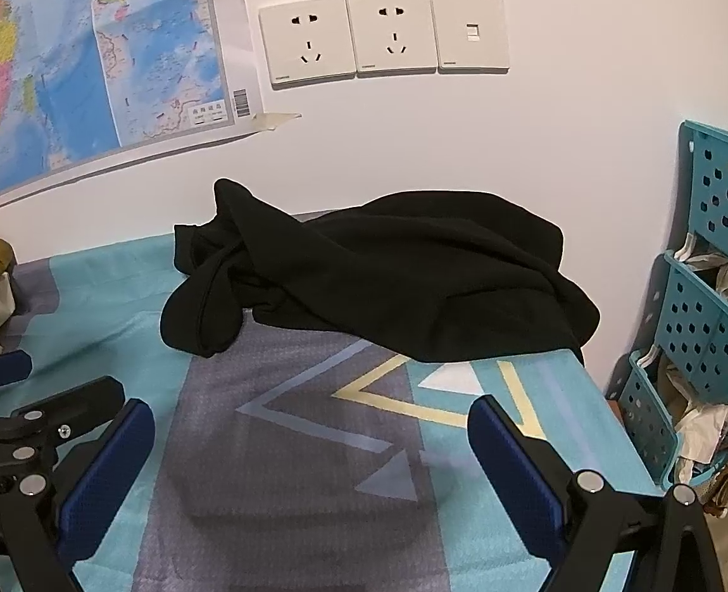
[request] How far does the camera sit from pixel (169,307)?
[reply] 12.7 in
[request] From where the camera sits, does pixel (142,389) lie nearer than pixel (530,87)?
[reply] Yes
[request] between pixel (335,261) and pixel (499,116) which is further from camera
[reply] Pixel (499,116)
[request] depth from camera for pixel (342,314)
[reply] 12.8 in
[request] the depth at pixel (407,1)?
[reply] 12.5 in
